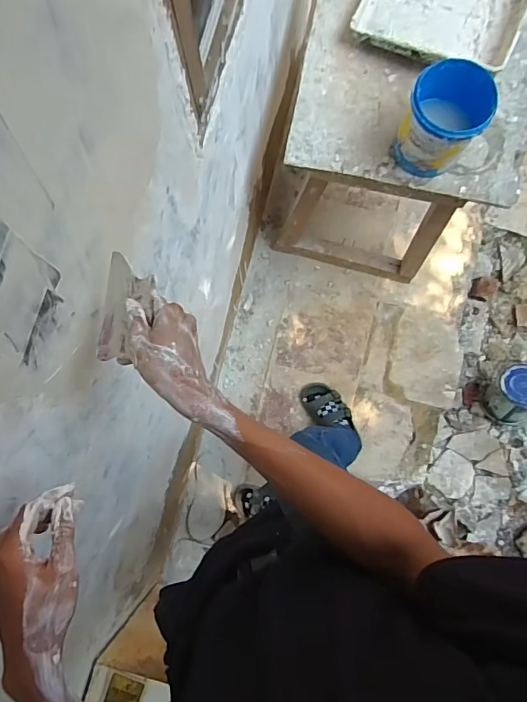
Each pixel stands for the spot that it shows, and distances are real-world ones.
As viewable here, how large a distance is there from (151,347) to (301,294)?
1.216 m

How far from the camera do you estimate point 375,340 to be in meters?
1.585

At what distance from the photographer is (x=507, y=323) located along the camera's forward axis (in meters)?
1.762

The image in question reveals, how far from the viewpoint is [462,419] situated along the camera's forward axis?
5.503ft

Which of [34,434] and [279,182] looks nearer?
[34,434]

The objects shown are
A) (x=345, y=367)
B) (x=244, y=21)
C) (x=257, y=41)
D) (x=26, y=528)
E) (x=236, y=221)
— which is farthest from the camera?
(x=345, y=367)

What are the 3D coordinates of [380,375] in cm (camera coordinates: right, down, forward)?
(38.7, 8.8, 155.6)

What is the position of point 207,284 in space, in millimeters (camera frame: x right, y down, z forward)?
(-136, -155, 1119)

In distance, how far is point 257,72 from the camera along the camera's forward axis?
113.0 centimetres

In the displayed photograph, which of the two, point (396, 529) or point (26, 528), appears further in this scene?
point (396, 529)

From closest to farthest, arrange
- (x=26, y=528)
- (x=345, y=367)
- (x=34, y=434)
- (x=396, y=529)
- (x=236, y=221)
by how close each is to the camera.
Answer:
(x=26, y=528), (x=396, y=529), (x=34, y=434), (x=236, y=221), (x=345, y=367)

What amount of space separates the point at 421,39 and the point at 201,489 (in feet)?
4.403

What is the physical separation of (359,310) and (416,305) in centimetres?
19.3

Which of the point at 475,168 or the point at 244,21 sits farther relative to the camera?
the point at 475,168

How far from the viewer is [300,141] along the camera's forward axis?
1.133 metres

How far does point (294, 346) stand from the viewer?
1578 millimetres

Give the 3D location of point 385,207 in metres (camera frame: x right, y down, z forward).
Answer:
(0.419, -0.486, 1.682)

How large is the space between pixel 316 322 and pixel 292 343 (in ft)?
0.359

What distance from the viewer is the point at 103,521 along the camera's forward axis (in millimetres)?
757

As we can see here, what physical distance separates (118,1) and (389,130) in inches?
32.07

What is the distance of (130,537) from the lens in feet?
3.078

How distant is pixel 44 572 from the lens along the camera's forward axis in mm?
340

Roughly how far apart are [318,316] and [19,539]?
4.385 feet
